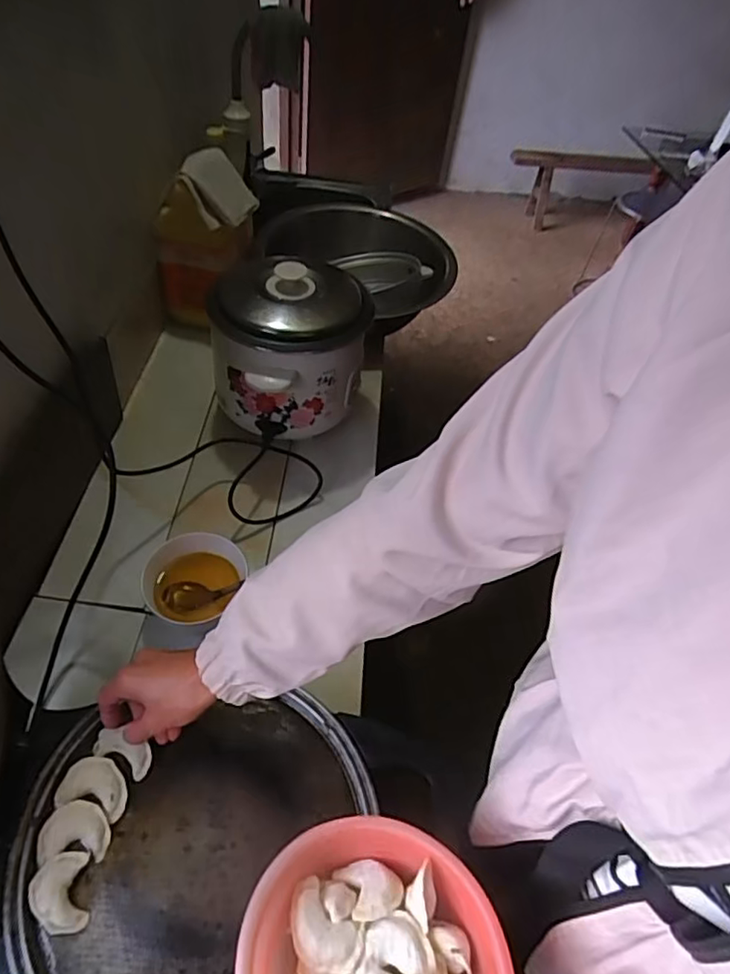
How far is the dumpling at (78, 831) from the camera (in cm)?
52.3
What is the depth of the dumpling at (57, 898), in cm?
49.3
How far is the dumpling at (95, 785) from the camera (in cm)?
54.6
